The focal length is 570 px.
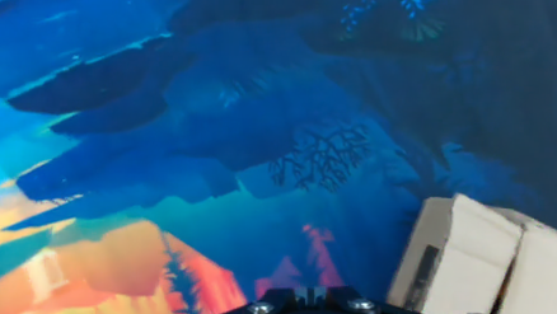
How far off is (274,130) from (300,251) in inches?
3.52

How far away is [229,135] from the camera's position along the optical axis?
1.344 ft

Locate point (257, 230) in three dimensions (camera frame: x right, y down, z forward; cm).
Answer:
(-1.5, 5.3, 41.3)

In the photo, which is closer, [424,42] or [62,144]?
[62,144]

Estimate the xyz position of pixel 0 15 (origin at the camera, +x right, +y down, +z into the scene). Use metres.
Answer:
(-0.183, -0.093, 0.393)

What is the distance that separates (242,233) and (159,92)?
0.375ft

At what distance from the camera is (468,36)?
0.43 m

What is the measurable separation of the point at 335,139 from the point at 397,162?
5.1 centimetres

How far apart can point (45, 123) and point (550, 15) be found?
1.243ft

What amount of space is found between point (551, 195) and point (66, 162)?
0.36 m

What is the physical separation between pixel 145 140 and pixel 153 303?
11.2cm

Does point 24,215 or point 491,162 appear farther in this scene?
point 491,162

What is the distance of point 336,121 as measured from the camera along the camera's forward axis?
1.373 ft

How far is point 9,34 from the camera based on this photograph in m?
0.39

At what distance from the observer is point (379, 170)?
16.63 inches

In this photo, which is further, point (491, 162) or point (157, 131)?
point (491, 162)

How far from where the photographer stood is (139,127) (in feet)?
1.32

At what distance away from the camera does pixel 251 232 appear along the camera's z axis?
0.41m

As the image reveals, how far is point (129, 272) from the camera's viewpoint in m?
0.40

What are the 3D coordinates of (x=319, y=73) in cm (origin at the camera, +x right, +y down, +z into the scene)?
(3.0, -6.1, 41.6)

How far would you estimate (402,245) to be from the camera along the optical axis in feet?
1.40
